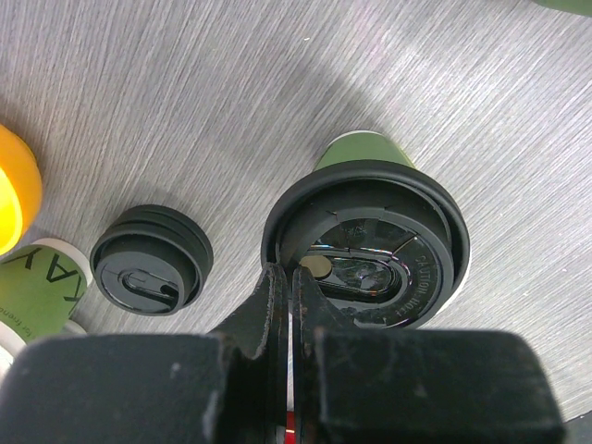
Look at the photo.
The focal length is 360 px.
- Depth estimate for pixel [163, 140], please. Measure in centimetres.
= 26.3
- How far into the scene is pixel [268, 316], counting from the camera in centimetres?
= 8.9
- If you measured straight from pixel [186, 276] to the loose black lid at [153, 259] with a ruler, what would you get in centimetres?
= 2.8
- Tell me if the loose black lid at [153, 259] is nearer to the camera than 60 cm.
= Yes.
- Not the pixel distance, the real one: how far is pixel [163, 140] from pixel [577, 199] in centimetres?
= 30.0
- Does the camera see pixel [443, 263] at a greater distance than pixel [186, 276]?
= No.
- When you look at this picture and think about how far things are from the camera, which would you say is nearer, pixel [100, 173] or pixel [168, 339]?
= pixel [168, 339]
